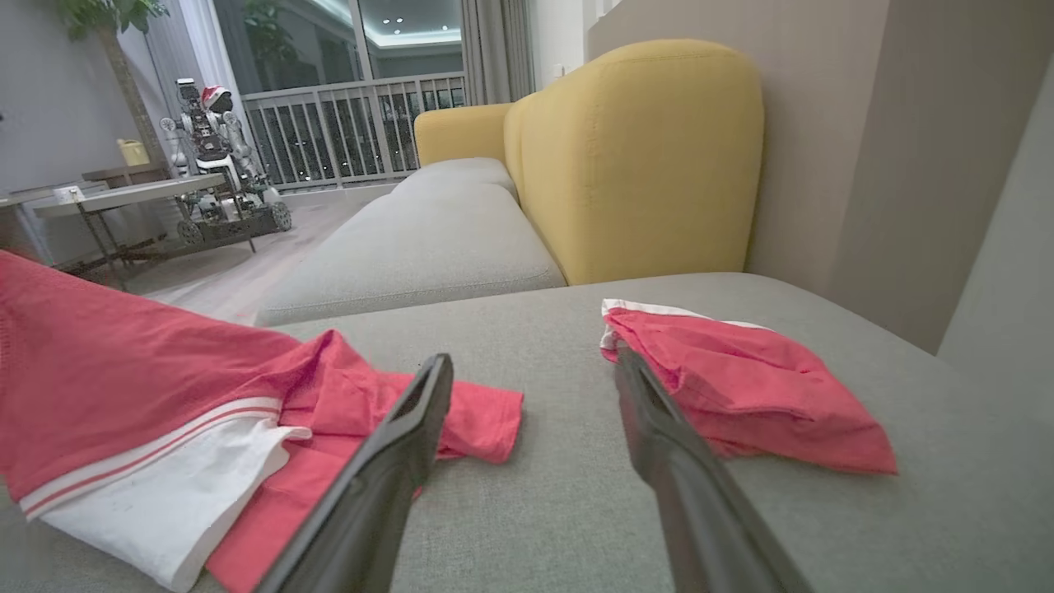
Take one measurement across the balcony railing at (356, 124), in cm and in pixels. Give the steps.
Real size ≈ 83.0 cm
Endpoints: (353, 83), (362, 180)
Apparent size = √((362 - 353)² + (180 - 83)²) = 97 px
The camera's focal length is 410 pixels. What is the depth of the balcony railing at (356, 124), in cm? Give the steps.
Distance = focal length · real size / apparent size = 410 · 83.0 / 97 = 350.8 cm
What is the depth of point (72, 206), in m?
1.662
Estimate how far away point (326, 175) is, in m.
3.764
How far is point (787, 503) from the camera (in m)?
0.224
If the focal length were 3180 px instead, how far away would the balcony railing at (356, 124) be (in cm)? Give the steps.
Distance = focal length · real size / apparent size = 3180 · 83.0 / 97 = 2721.0 cm
